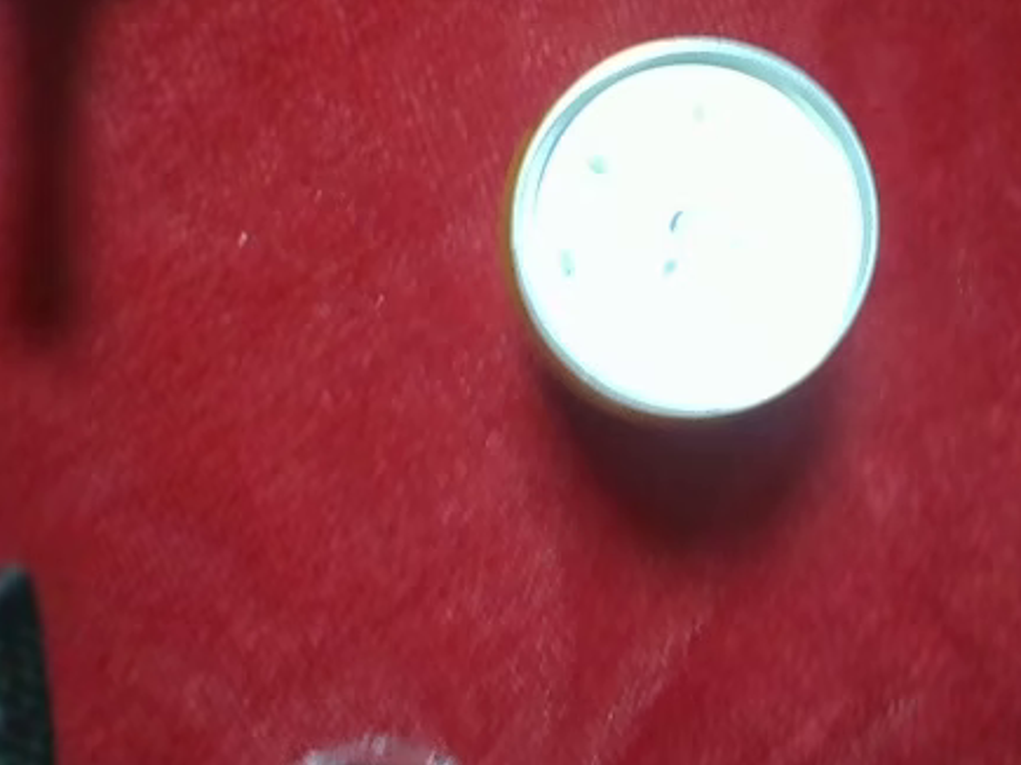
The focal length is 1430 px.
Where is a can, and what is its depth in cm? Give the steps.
Position in the image: (695, 221)
Endpoints: (691, 38), (691, 421)
Apparent span = 421 - 38 = 383 px
True span ≈ 6.1 cm
Depth = focal length × true span / apparent span = 1430 × 6.1 / 383 = 22.8 cm
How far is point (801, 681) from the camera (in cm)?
31.8
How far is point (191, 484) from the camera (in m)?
0.319
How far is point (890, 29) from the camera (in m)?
0.319
